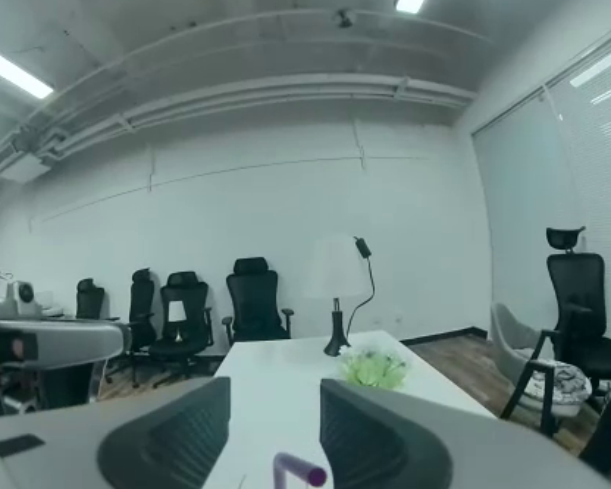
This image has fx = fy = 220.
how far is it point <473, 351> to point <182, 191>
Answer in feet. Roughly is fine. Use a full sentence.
Point <473, 351> and point <182, 191> are 12 ft apart.

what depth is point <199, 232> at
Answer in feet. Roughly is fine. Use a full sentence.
The camera is separated from point <199, 232> by 7 ft.

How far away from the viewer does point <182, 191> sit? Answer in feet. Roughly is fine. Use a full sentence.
The depth of point <182, 191> is 8 ft.

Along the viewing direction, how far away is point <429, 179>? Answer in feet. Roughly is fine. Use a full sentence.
The camera sees point <429, 179> at a depth of 8 ft.

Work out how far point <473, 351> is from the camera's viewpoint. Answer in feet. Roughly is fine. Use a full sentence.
The scene depth at point <473, 351> is 6 ft.

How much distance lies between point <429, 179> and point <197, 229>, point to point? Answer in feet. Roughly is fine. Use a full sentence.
From point <429, 179> to point <197, 229> it is 9 ft.

